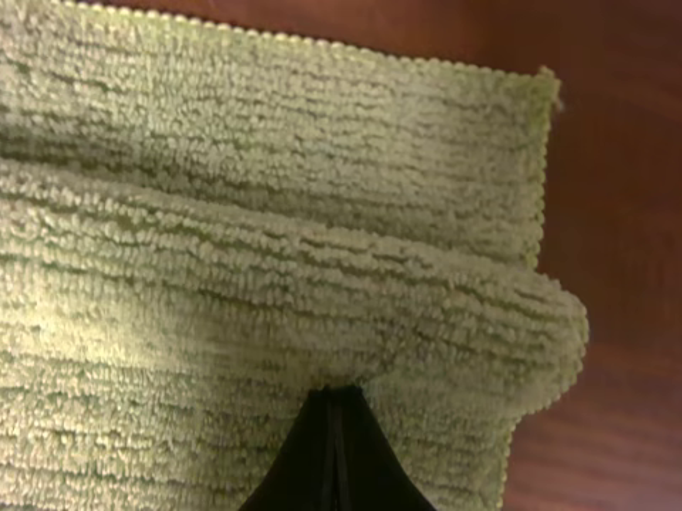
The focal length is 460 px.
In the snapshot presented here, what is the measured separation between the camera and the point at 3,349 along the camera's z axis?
0.284 feet

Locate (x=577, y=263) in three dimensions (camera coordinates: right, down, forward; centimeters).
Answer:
(5.2, 0.2, 10.3)

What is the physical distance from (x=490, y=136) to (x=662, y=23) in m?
0.046

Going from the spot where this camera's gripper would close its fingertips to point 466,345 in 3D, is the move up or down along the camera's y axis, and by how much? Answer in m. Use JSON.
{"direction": "up", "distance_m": 0.017}

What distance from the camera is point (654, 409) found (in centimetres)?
11.0

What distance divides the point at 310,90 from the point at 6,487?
0.328 ft

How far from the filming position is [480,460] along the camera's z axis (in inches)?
3.94

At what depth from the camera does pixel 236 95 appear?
0.089 meters

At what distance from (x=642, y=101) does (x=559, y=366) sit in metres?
0.061

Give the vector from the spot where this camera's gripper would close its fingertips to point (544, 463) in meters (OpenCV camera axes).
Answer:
(0.050, 0.014, 0.012)

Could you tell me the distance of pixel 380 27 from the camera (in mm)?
92

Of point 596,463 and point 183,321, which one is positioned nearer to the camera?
point 183,321

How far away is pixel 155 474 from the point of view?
93 mm

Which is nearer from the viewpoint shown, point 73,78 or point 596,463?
point 73,78

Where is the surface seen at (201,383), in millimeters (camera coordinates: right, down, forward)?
(-28, 26, 91)

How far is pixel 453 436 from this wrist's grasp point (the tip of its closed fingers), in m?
0.027

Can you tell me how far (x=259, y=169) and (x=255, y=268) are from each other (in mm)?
20

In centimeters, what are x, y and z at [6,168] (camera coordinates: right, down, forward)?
(-5.9, -1.6, 7.9)

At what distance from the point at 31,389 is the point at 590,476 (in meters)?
0.124

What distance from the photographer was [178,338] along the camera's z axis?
0.285 feet

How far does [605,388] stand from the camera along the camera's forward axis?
4.22 inches

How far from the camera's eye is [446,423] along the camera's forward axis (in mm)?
97

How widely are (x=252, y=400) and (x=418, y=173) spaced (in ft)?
0.188

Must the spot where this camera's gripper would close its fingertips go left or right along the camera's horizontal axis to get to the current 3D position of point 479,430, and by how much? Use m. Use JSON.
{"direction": "right", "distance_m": 0.032}
